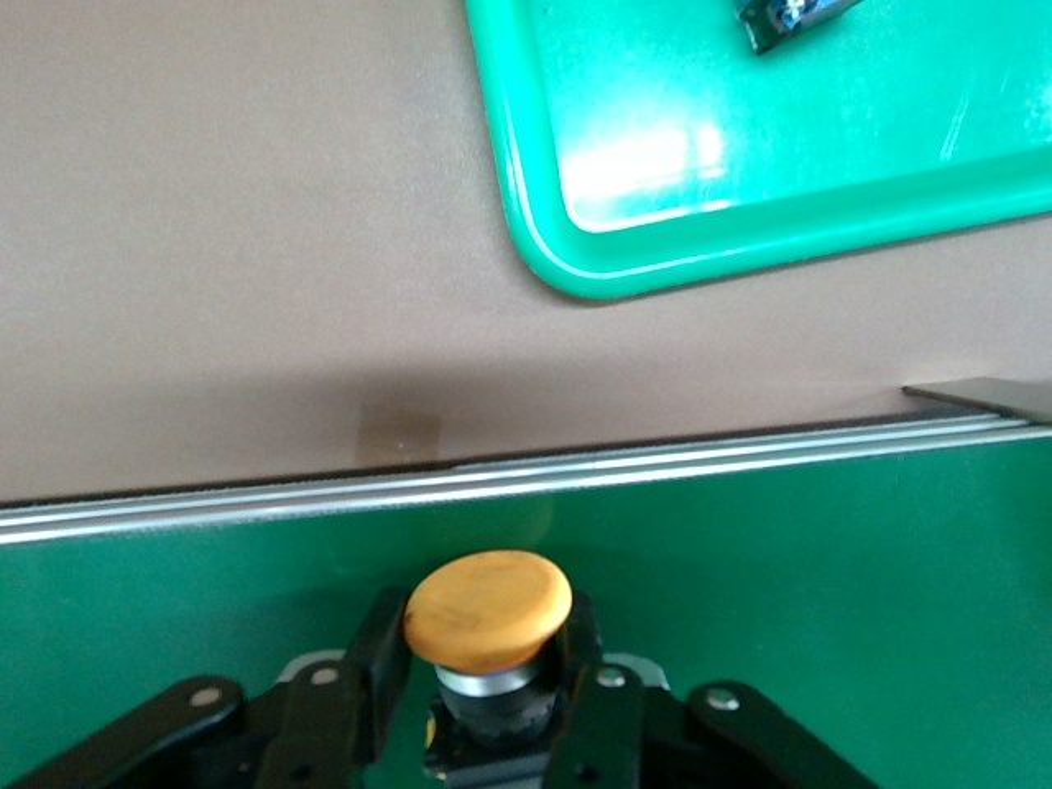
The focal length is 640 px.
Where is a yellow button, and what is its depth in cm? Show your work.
Location: (487, 609)
Edges: (406, 612), (567, 612)
Apparent size = 567 - 406 = 161 px
True size ~ 3.6 cm
Depth = focal length * true size / apparent size = 640 * 3.6 / 161 = 14.3 cm
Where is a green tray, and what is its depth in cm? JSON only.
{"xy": [669, 156], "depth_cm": 21.7}
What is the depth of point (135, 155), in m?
0.212
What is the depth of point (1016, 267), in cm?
22.8
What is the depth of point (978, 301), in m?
0.230
